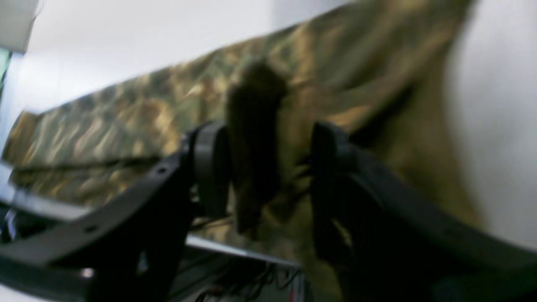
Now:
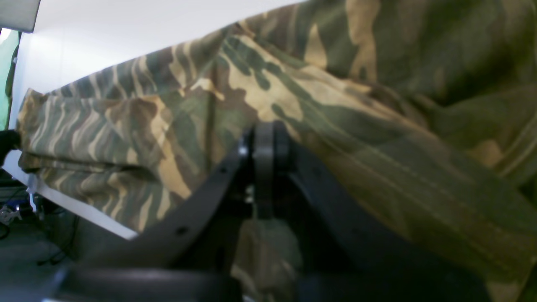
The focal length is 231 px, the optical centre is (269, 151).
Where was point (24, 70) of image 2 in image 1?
[13, 93]
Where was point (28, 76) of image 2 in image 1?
[20, 99]
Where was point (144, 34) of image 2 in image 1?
[139, 55]
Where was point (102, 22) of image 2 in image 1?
[101, 46]
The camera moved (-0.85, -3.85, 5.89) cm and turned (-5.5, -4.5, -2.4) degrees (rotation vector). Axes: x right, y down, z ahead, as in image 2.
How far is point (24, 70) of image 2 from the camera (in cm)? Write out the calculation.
In image 1: (13, 93)
Lens distortion: too large to triangulate
Depth by eye ≈ 49.7 cm
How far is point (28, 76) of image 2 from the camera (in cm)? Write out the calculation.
In image 1: (20, 99)
Lens distortion: too large to triangulate
Depth by eye ≈ 47.8 cm
